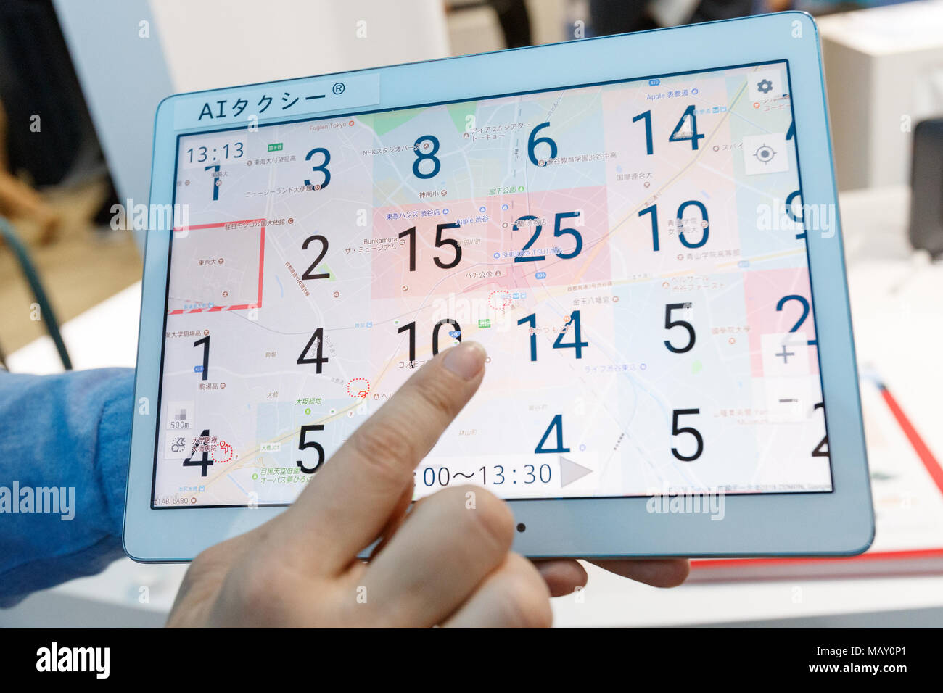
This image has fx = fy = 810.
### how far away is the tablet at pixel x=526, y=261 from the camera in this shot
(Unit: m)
Around 0.276 m

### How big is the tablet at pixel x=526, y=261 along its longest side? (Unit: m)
Around 0.240 m

